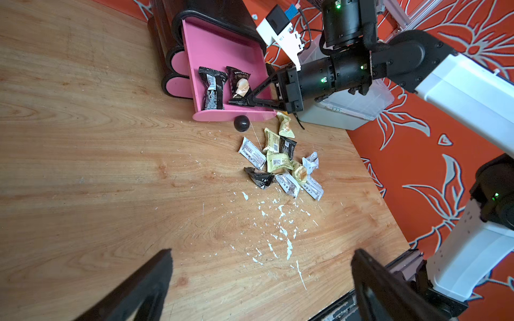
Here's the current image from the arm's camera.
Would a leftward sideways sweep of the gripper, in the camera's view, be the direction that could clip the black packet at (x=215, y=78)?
Yes.

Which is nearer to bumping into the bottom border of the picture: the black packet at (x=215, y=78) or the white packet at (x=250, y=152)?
The white packet.

